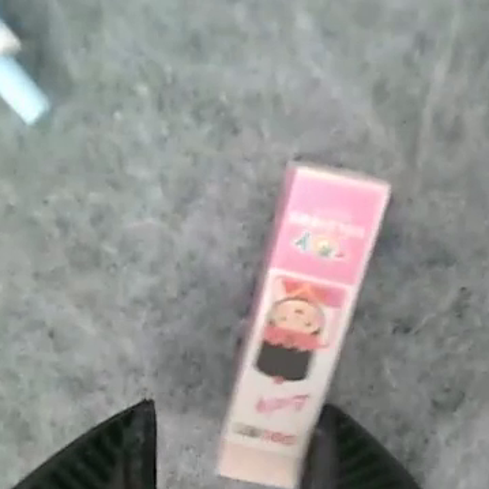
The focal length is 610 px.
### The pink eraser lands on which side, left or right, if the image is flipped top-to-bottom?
right

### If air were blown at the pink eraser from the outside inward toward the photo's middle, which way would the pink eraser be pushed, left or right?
left

